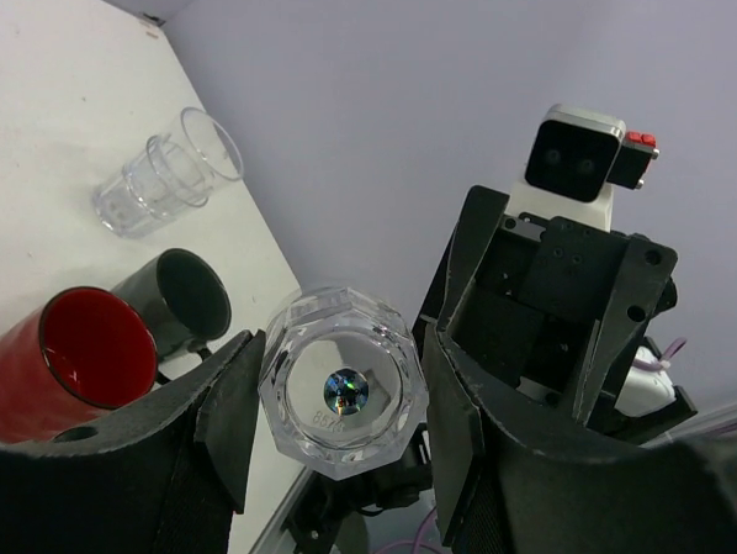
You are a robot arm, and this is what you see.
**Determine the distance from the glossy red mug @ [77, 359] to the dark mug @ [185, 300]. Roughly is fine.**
Close to 10 centimeters.

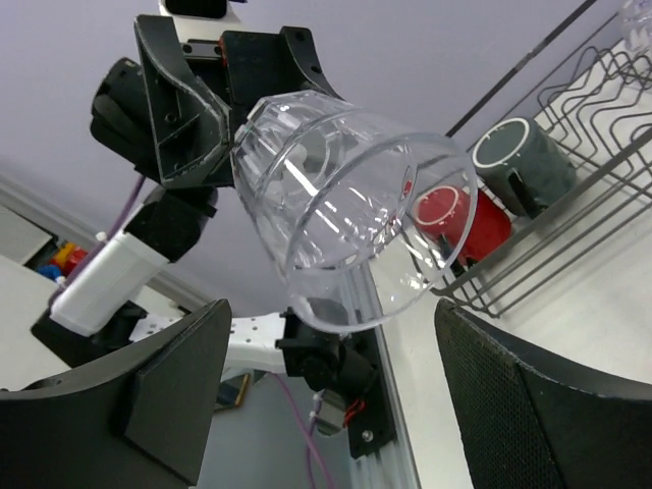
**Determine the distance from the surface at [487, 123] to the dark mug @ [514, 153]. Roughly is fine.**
Close to 24 centimeters.

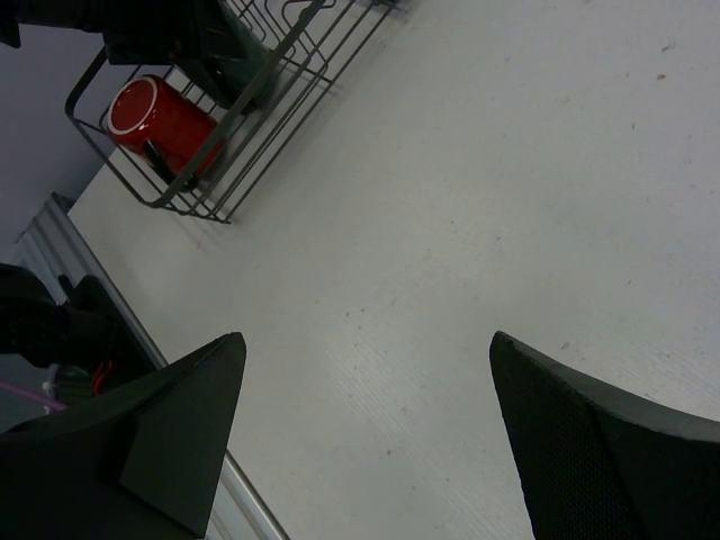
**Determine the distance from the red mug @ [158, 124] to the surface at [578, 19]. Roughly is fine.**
Close to 42 centimeters.

